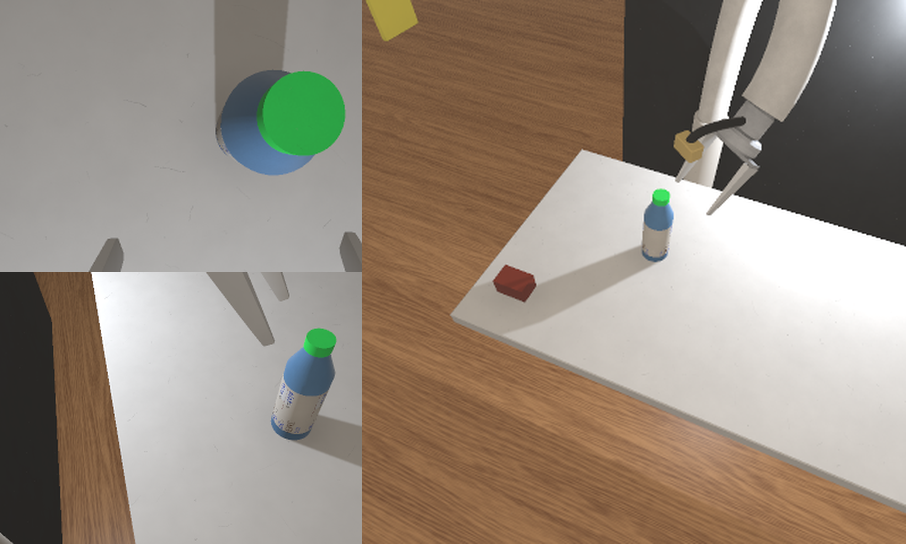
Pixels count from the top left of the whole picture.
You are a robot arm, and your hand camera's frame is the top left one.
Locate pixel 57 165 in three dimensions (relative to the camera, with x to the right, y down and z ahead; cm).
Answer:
(-9.8, 2.5, 26.7)

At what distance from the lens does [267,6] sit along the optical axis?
0.836ft

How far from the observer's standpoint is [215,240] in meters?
0.253

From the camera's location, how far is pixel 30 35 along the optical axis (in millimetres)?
272

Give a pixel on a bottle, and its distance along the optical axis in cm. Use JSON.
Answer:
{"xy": [285, 118], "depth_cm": 10.1}

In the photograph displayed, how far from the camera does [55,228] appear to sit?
0.871ft

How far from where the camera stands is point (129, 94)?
263mm

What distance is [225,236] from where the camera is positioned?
9.94 inches

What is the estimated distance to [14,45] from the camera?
0.272 m

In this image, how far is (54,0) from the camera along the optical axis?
271 millimetres

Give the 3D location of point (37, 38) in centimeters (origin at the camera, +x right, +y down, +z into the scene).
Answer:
(-11.2, -7.7, 27.1)
